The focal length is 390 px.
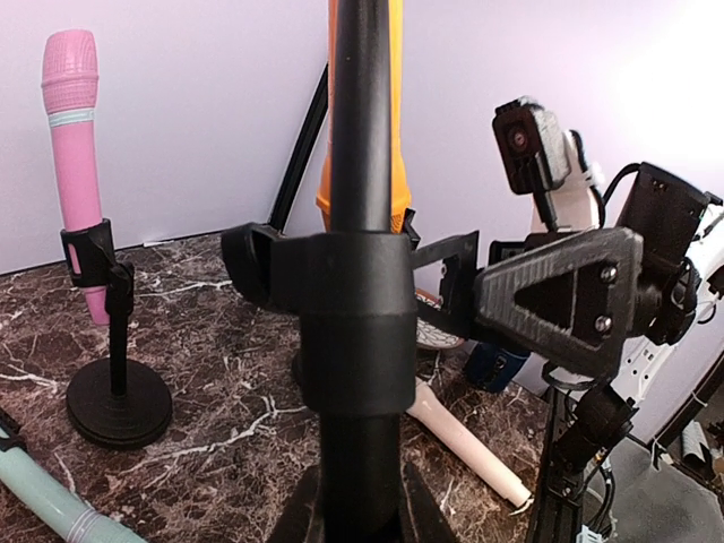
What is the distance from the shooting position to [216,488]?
11.82 inches

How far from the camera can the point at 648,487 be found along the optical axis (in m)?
0.486

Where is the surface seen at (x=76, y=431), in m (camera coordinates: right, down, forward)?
(-0.257, 0.147, 0.277)

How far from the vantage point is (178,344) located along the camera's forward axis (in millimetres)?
441

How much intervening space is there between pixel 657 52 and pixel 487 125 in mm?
377

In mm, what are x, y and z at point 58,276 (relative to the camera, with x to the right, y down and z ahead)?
(-411, 5, 434)

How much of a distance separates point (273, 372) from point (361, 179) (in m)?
0.438

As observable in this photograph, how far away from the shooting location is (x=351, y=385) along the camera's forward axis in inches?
2.48

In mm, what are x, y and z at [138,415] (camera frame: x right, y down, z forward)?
(-202, 134, 311)

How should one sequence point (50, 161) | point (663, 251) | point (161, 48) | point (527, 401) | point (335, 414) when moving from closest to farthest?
point (335, 414), point (663, 251), point (50, 161), point (161, 48), point (527, 401)

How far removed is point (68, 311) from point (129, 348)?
0.340ft

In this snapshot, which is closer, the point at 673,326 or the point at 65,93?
the point at 65,93

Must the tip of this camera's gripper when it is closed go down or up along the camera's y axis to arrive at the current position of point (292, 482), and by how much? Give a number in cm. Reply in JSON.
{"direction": "down", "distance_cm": 15.0}

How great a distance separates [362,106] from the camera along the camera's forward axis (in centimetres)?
6.7

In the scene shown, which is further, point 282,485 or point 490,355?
point 490,355

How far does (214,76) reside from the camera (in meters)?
0.567

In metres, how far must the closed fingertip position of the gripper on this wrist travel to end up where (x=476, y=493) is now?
0.400

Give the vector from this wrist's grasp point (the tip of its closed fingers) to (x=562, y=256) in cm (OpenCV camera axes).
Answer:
(7.9, -6.1, 4.3)

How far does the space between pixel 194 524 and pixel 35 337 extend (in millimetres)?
277

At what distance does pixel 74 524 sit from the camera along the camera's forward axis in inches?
7.07

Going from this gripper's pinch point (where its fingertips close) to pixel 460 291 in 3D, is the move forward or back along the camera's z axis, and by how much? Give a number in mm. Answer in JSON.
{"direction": "forward", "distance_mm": 144}

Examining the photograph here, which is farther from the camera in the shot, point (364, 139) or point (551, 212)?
point (551, 212)

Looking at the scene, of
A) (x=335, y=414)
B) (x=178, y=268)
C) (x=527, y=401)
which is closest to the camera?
(x=335, y=414)

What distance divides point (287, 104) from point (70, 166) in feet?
2.001

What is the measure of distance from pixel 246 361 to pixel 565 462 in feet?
1.579

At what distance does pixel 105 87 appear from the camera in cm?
41.7

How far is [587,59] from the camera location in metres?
0.544
